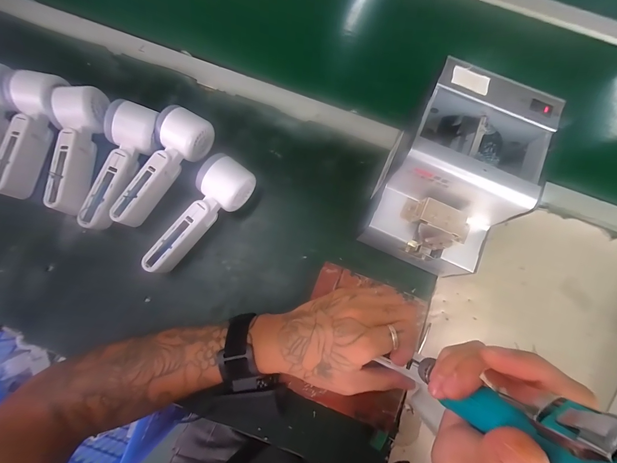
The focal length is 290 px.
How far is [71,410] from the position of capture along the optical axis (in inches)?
10.30

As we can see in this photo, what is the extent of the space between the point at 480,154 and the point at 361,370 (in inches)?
10.81

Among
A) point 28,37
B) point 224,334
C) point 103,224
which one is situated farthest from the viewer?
point 28,37

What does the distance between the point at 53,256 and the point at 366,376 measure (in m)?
0.396

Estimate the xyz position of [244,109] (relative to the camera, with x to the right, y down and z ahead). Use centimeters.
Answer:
(-9.5, -18.0, 43.2)

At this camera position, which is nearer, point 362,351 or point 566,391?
point 566,391

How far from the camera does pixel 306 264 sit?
0.390 m

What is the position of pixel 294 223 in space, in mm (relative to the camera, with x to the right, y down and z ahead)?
(-19, -12, 404)

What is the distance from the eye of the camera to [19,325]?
34.8 centimetres

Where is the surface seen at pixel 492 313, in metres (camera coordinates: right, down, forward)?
(0.237, 0.105, 0.376)

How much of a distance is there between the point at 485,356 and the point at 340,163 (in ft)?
1.012

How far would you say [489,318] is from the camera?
0.374 metres

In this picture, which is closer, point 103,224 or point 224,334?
point 224,334

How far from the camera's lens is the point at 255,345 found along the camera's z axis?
11.05 inches

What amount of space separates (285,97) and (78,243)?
1.117 ft

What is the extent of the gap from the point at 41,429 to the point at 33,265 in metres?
0.202

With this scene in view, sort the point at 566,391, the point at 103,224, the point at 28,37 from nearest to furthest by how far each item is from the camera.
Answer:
the point at 566,391 → the point at 103,224 → the point at 28,37

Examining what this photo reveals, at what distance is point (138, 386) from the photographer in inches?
10.73

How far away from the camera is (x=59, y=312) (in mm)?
365

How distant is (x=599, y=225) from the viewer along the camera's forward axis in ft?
1.319

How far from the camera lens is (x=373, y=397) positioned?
12.36 inches

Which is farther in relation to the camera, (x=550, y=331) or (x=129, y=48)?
(x=129, y=48)

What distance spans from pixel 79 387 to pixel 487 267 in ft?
1.560
